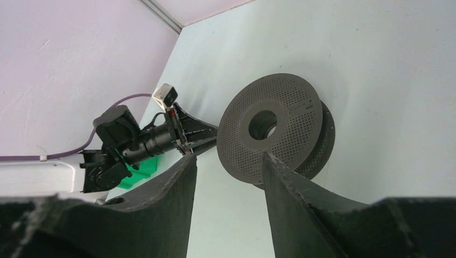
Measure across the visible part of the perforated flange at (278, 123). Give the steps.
Real size ≈ 19.5 cm
Edges: (217, 149), (321, 105)
Apparent size = √((321 − 217)² + (149 − 105)²) = 113 px
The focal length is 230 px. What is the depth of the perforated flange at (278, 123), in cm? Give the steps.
Distance from the camera = focal length × real size ÷ apparent size = 230 × 19.5 ÷ 113 = 39.7 cm
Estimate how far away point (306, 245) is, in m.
0.066
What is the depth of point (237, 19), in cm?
69.1
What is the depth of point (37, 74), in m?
0.657
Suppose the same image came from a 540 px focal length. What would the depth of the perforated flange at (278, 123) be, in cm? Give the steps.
Distance from the camera = focal length × real size ÷ apparent size = 540 × 19.5 ÷ 113 = 93.2 cm
